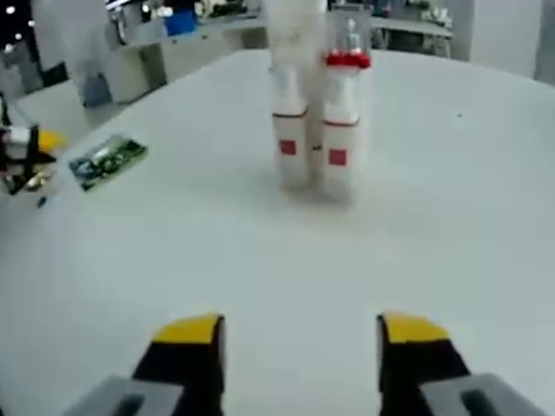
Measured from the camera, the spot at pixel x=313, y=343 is 0.162m away.
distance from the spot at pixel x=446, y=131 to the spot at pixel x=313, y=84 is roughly 0.243m
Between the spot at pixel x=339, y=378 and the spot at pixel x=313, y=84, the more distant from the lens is the spot at pixel x=313, y=84.
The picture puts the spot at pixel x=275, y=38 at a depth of 0.214m.
